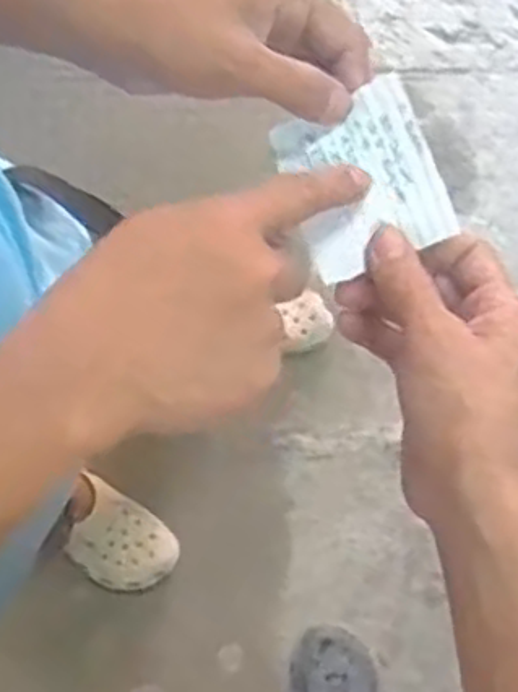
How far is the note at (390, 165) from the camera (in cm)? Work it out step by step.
Opposite edges: (363, 85), (430, 246)
True size ≈ 8.2 cm
Size in pixels = √((430 - 363)² + (246 - 85)²) = 174 px
Focal length ≈ 940 px
Depth = focal length · true size / size in pixels = 940 · 8.2 / 174 = 44.3 cm
